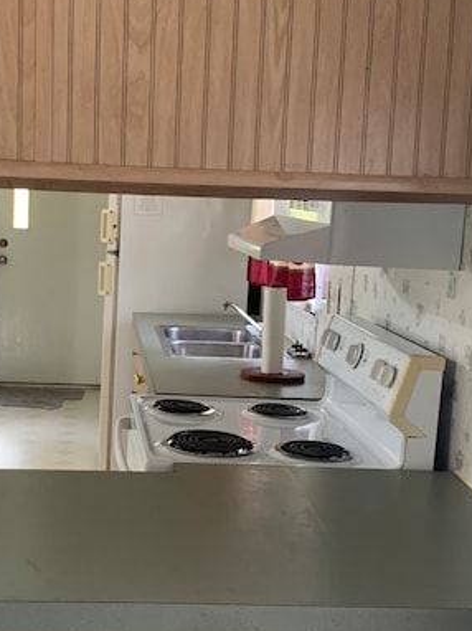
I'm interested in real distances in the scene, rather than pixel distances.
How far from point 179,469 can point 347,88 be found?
95cm

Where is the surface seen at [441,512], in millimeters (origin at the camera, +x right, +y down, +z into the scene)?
(379, 366, 2139)

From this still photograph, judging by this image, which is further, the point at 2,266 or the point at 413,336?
the point at 2,266

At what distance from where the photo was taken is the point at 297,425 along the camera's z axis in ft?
9.54

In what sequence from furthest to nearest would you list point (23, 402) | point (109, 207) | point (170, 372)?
point (23, 402) > point (109, 207) > point (170, 372)

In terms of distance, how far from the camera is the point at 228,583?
173 centimetres

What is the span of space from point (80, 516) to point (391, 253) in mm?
846

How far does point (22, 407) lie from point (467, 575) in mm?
5363

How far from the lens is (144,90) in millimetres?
1705

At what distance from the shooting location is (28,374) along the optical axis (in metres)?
7.58

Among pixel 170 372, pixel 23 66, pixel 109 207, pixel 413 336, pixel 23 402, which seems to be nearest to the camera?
pixel 23 66

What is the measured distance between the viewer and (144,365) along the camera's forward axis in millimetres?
3632

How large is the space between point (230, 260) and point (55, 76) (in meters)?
3.20

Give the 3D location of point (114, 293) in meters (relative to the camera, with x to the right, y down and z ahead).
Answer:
(-0.52, -0.10, 4.89)

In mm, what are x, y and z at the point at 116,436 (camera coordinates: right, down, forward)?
(-392, 397, 3690)

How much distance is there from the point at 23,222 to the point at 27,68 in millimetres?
3867

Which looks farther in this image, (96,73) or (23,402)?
(23,402)

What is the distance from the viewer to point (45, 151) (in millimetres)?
1695

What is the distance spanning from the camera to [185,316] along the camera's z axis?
4.81 metres

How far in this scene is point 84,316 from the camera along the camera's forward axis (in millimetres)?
7493

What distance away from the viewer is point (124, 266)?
4.81 m

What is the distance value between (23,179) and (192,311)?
3155 mm

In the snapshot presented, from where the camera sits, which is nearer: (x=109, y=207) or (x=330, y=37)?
(x=330, y=37)
